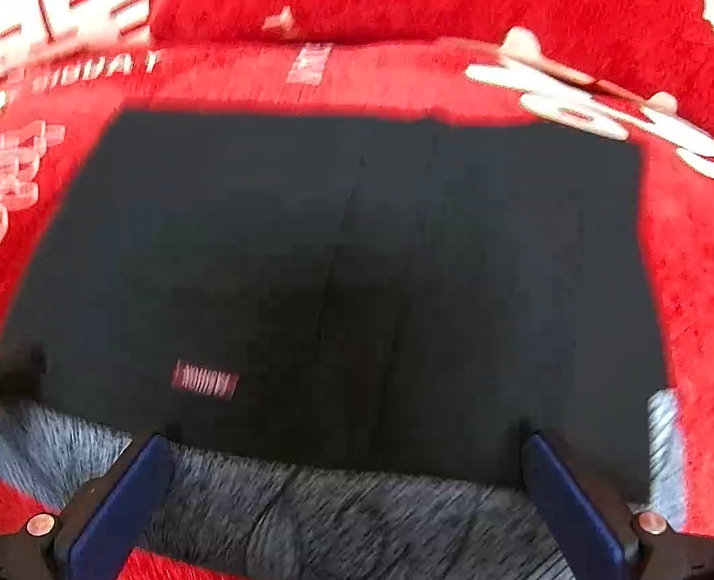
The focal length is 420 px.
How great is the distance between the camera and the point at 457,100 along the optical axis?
12.97 inches

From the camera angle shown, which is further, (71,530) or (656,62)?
(656,62)

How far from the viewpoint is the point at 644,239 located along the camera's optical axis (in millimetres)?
232

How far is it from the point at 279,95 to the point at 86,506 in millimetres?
336

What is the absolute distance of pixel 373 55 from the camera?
1.277 feet

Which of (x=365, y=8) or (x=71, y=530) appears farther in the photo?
(x=365, y=8)

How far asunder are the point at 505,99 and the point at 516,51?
97mm

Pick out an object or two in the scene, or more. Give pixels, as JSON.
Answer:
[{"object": "waistband", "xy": [357, 525]}, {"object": "pants", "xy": [357, 287]}]

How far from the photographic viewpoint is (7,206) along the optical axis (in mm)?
270

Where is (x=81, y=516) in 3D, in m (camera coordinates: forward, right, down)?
(0.066, -0.060, 0.048)

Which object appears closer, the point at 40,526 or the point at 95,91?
the point at 40,526

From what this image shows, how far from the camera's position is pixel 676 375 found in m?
0.18

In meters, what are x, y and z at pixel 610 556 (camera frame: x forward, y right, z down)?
(0.059, 0.051, 0.052)

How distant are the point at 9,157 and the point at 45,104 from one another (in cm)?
10.5

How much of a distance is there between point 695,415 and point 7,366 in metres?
0.32

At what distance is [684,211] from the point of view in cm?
26.2

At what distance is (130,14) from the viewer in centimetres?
39.5

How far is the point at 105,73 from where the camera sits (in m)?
0.39
